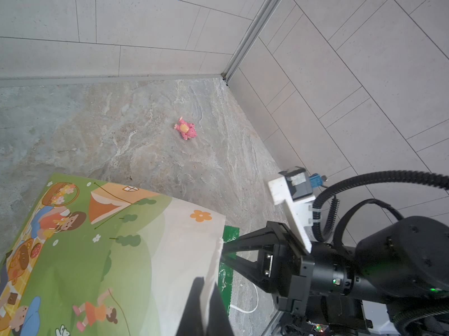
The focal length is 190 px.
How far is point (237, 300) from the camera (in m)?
0.42
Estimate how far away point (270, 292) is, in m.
0.22
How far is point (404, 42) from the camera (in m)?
0.45
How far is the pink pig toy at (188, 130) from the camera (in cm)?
54.5
